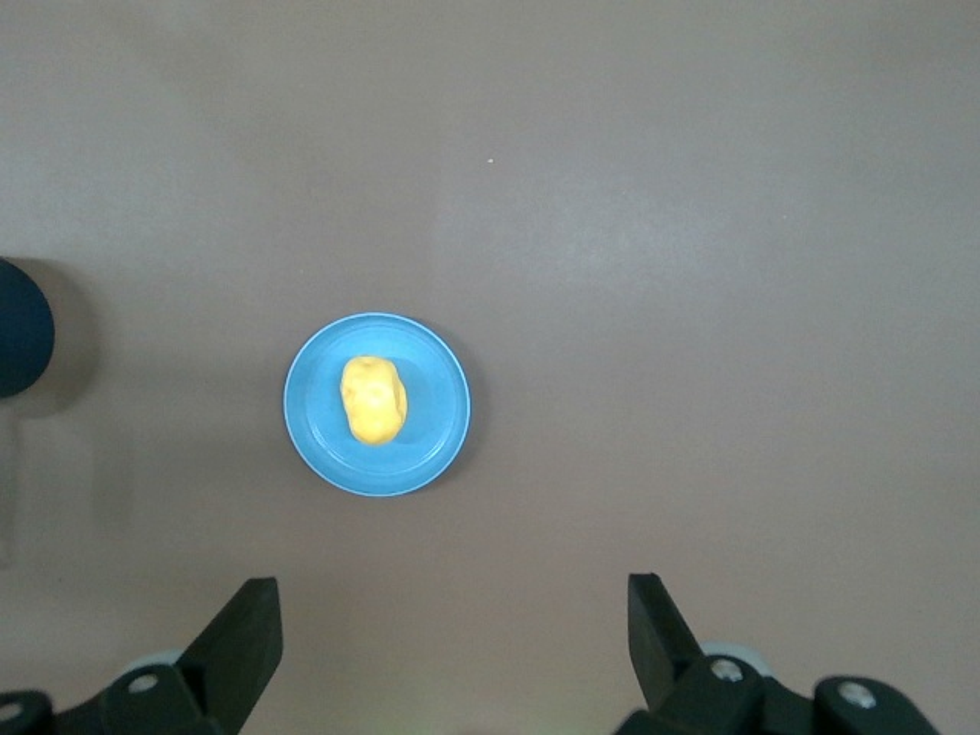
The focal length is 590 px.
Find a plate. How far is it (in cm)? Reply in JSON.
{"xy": [446, 446], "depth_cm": 64.2}
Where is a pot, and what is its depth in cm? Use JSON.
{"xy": [23, 329], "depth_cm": 58.9}
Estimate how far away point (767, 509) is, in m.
0.659
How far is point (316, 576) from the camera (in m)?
0.678
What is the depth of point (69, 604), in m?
0.688
